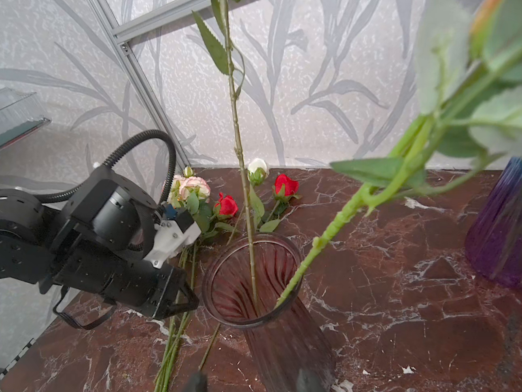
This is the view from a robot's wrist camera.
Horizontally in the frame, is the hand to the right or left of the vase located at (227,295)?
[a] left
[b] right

b

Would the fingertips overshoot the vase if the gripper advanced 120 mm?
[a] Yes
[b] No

b

